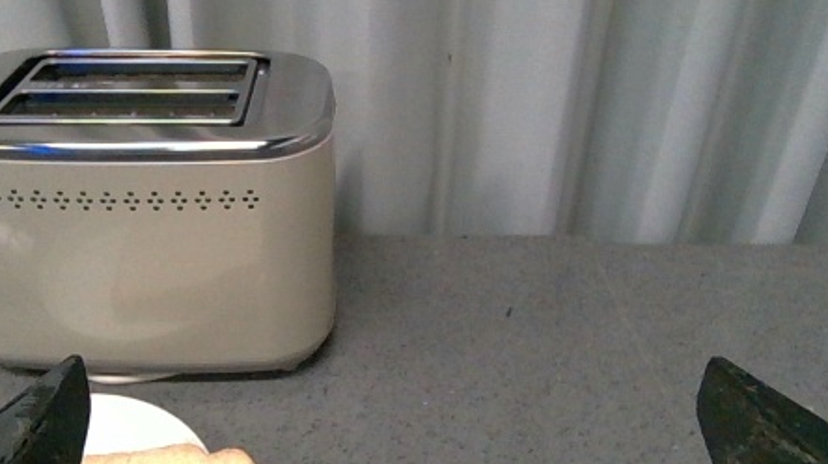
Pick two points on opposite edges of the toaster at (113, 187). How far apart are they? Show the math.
Actual span ~ 22.4 cm
Edges: (113, 49), (113, 373)
Span in pixels = 373 - 49 = 324 px
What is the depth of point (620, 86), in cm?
63.4
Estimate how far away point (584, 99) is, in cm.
62.4
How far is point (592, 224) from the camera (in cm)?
69.9
